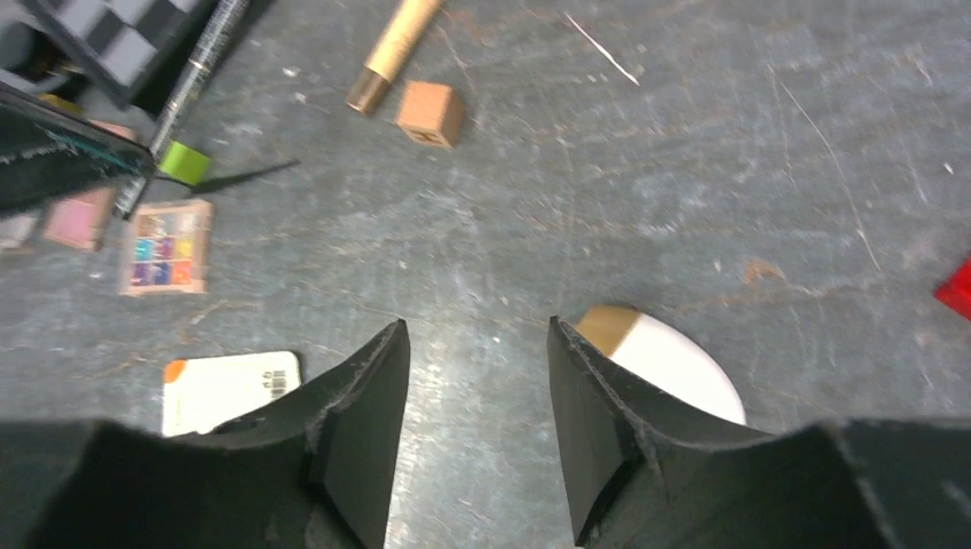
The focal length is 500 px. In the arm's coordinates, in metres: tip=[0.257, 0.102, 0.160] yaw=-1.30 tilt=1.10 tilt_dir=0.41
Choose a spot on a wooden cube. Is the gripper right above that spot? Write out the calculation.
Wooden cube: pixel (433, 108)
Going straight down, the gripper lands at: (547, 352)
Offset right in the image ≈ -0.062 m
Offset up in the image ≈ 0.148 m
Image right, in the arm's axes = (cos(yaw), sin(yaw)) = (cos(-1.30), sin(-1.30)) = (0.267, -0.964)
Image up, in the arm's axes = (-sin(yaw), cos(yaw)) = (0.964, 0.267)
Move = offset right × image right + offset up × image up = -0.062 × (0.267, -0.964) + 0.148 × (0.964, 0.267) = (0.126, 0.099) m
Goal = tip + move = (0.257, 0.102) + (0.126, 0.099) = (0.383, 0.201) m
Length of the move = √(0.126² + 0.099²) = 0.160 m
Lined up (within 0.02 m)? 0.160 ≥ 0.02, so no
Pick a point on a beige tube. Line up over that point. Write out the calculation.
Beige tube: pixel (362, 96)
Going straight down, the gripper lands at: (547, 352)
Offset right in the image ≈ -0.122 m
Offset up in the image ≈ 0.177 m
Image right, in the arm's axes = (cos(yaw), sin(yaw)) = (cos(-1.30), sin(-1.30)) = (0.267, -0.964)
Image up, in the arm's axes = (-sin(yaw), cos(yaw)) = (0.964, 0.267)
Move = offset right × image right + offset up × image up = -0.122 × (0.267, -0.964) + 0.177 × (0.964, 0.267) = (0.138, 0.165) m
Goal = tip + move = (0.257, 0.102) + (0.138, 0.165) = (0.395, 0.267) m
Length of the move = √(0.138² + 0.165²) = 0.215 m
Lined up before the move (within 0.02 m)? 0.215 ≥ 0.02, so no
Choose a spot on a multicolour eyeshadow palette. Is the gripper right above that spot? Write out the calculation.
Multicolour eyeshadow palette: pixel (163, 257)
Going straight down, the gripper lands at: (547, 352)
Offset right in the image ≈ -0.287 m
Offset up in the image ≈ 0.073 m
Image right, in the arm's axes = (cos(yaw), sin(yaw)) = (cos(-1.30), sin(-1.30)) = (0.267, -0.964)
Image up, in the arm's axes = (-sin(yaw), cos(yaw)) = (0.964, 0.267)
Move = offset right × image right + offset up × image up = -0.287 × (0.267, -0.964) + 0.073 × (0.964, 0.267) = (-0.006, 0.296) m
Goal = tip + move = (0.257, 0.102) + (-0.006, 0.296) = (0.251, 0.398) m
Length of the move = √((-0.006)² + 0.296²) = 0.296 m
Lined up (within 0.02 m)? 0.296 ≥ 0.02, so no
